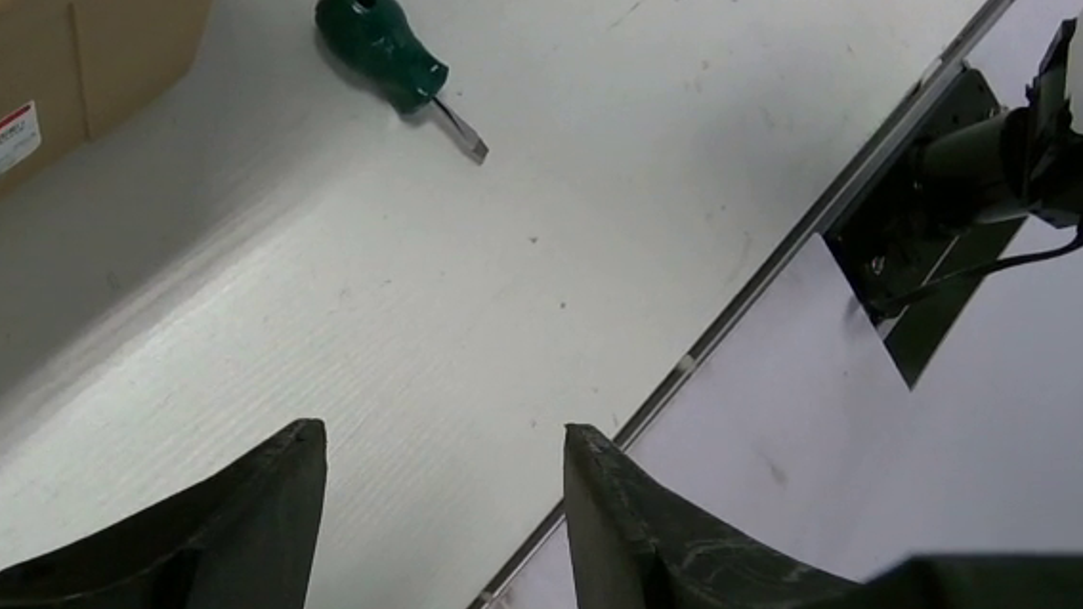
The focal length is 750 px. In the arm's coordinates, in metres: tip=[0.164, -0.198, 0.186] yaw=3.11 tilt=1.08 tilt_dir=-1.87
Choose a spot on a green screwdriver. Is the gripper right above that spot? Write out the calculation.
Green screwdriver: at (358, 14)
Going straight down, the gripper lands at: (273, 447)
Gap right in the picture ≈ 0.020 m
Gap up in the picture ≈ 0.176 m
Picture right, in the arm's axes = (cos(yaw), sin(yaw)) = (cos(3.11), sin(3.11)) = (-1.000, 0.032)
Picture up, in the arm's axes = (-sin(yaw), cos(yaw)) = (-0.032, -1.000)
Move = gap right × picture right + gap up × picture up = 0.020 × (-1.000, 0.032) + 0.176 × (-0.032, -1.000) = (-0.026, -0.175) m
Target = tip + move = (0.164, -0.198) + (-0.026, -0.175) = (0.138, -0.373) m
Distance to move = √((-0.026)² + (-0.175)²) = 0.177 m
Lined up (within 0.02 m)? 0.177 ≥ 0.02, so no
